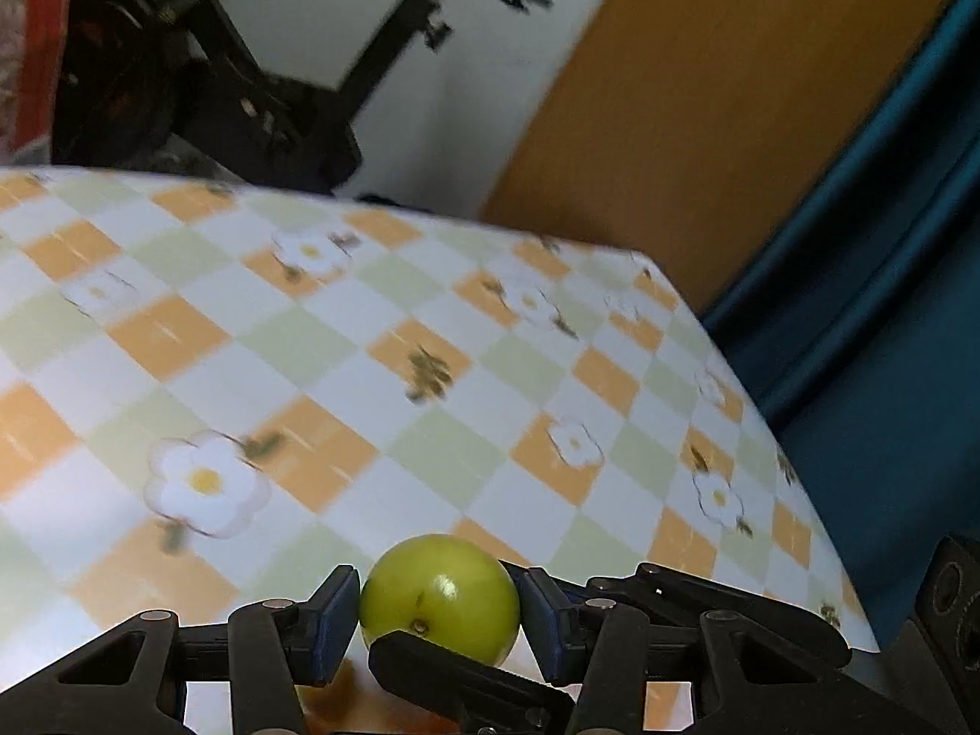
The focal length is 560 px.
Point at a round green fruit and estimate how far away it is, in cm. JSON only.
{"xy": [439, 596], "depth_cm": 14.9}
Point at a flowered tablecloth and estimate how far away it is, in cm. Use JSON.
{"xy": [373, 390], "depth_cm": 31.5}
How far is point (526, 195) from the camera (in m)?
0.587
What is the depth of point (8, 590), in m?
0.173
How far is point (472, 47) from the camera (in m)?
0.910
